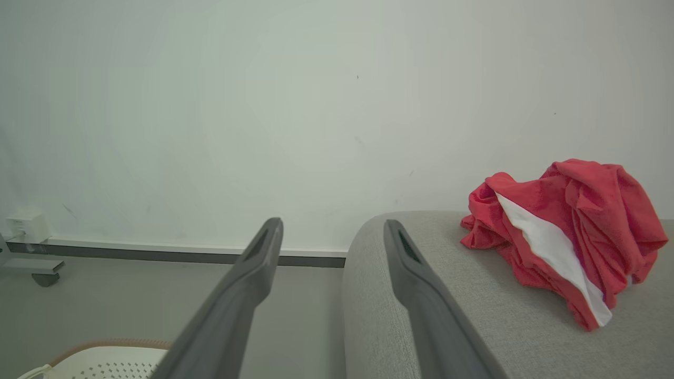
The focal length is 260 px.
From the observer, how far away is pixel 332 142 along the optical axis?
0.71 meters

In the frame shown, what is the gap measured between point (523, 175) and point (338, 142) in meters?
0.56

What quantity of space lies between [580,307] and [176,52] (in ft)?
2.88

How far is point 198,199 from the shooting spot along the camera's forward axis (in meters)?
0.78

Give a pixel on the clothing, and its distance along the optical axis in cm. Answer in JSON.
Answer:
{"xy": [566, 239], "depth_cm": 27.0}

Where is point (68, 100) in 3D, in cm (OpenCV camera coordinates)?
(-70.9, -29.2, 64.7)

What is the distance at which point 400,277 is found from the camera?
0.288 ft

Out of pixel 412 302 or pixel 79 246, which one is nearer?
pixel 412 302

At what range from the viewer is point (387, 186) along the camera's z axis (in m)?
0.77

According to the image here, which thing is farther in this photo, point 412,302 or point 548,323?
point 548,323

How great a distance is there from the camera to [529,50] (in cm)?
61.7

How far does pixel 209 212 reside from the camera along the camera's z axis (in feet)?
2.62

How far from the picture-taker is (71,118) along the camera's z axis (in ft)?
2.19

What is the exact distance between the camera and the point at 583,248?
0.838ft

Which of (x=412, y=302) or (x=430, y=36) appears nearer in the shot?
(x=412, y=302)

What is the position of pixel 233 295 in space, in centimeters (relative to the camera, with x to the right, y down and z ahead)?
(-3.0, 2.5, 7.4)

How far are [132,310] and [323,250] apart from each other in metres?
0.56

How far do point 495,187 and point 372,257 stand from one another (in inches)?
8.38
